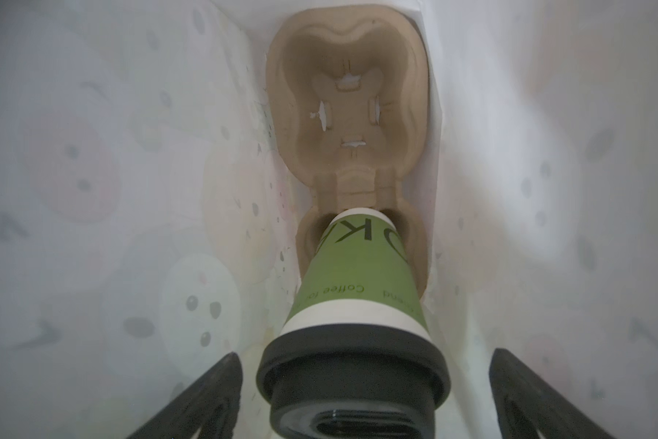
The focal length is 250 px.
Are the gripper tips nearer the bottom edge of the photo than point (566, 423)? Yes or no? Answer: no
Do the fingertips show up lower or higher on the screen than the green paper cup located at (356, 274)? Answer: lower
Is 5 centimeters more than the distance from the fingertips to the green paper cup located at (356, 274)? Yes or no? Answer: yes
